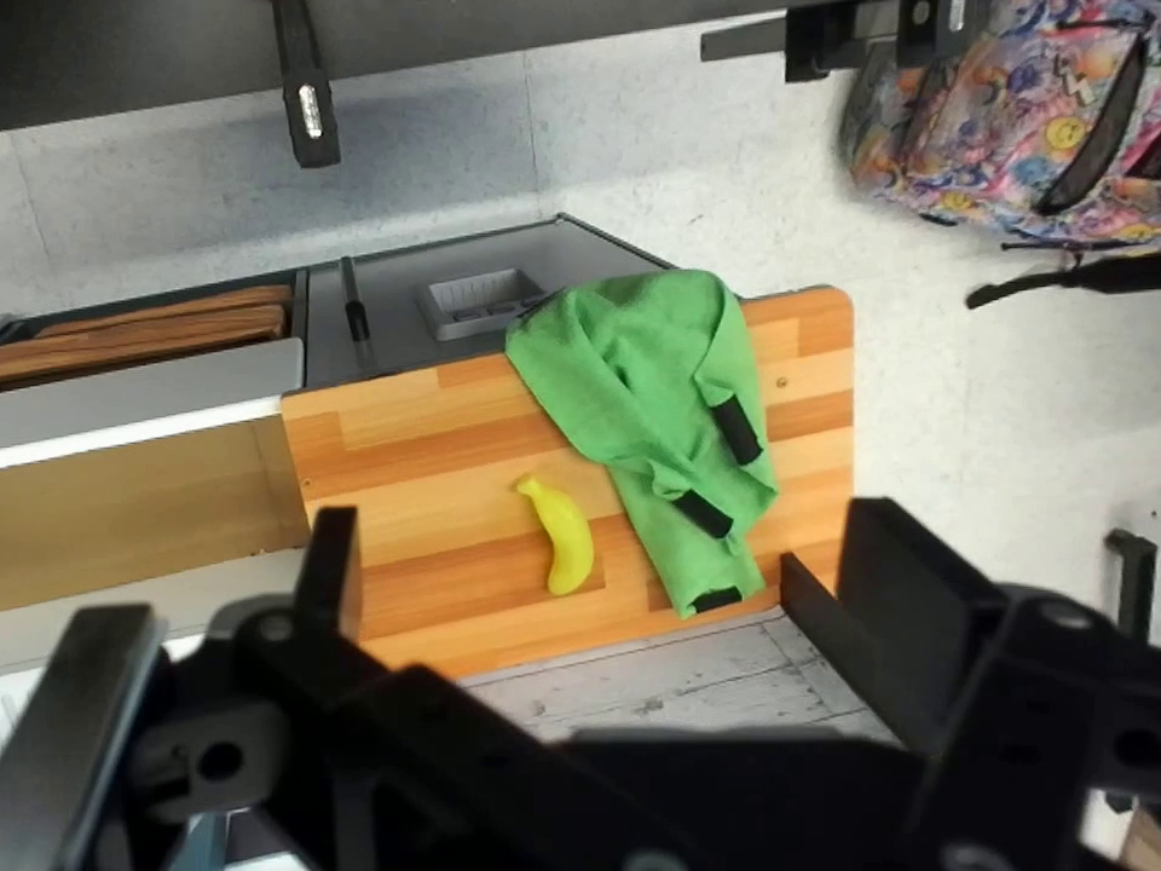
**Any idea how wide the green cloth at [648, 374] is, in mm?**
Around 119 mm, I'd say.

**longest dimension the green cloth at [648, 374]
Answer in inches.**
7.9 in or so.

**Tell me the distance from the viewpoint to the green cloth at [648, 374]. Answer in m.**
Estimated at 0.570 m.

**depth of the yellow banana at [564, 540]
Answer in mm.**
Around 610 mm.

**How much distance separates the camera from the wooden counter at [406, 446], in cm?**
The depth is 59.6 cm.

